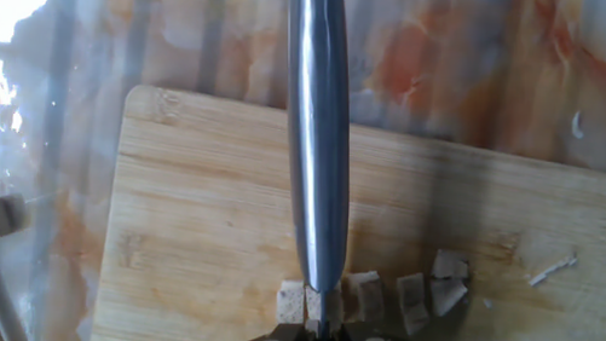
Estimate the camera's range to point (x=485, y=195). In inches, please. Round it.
~11 in.
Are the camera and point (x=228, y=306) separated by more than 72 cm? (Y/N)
N.
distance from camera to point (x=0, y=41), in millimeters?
~311 mm.
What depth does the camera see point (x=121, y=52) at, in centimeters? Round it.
~31 cm.
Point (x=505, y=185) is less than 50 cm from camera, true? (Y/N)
Y.
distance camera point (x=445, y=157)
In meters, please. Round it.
~0.29 m.
